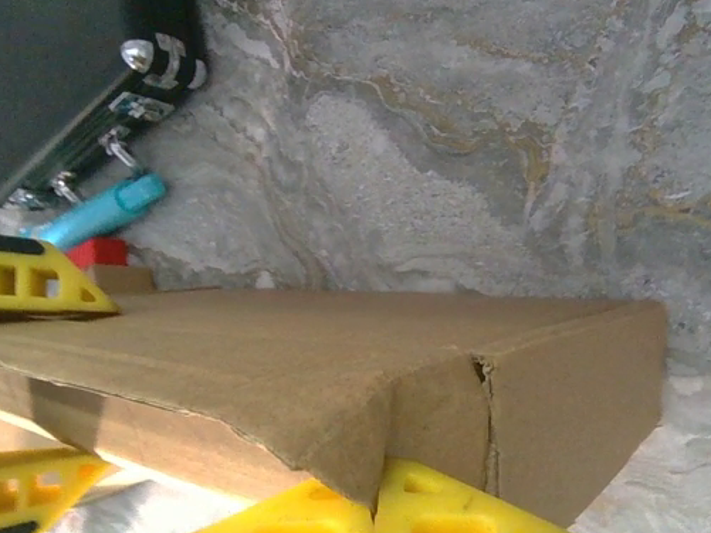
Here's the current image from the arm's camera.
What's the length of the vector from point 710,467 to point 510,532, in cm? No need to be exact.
20cm.

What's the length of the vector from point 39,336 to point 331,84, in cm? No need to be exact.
24cm.

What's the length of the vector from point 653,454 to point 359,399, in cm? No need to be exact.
20cm.

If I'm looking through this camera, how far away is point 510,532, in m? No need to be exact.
0.07m.

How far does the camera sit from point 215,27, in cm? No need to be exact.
42cm.

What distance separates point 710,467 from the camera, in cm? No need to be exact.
22cm.

